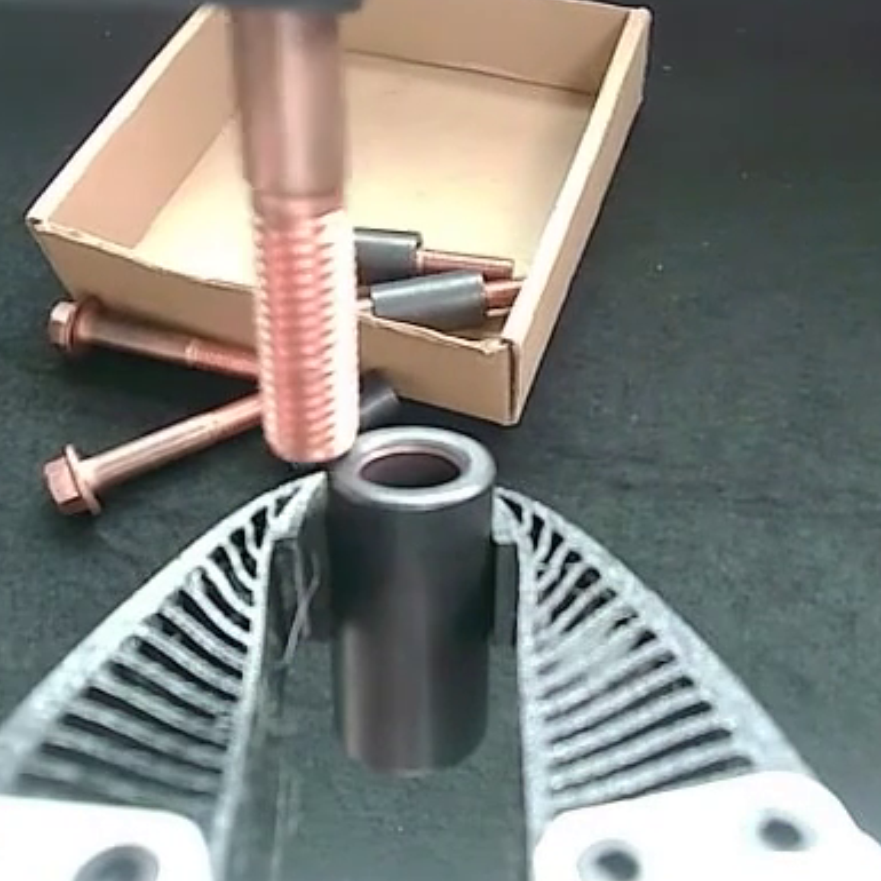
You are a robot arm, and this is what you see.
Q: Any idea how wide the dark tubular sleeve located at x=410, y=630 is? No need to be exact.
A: 20 mm
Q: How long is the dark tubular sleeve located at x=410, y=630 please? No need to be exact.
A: 42 mm
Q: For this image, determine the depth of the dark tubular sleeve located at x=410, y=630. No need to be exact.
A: 122 mm
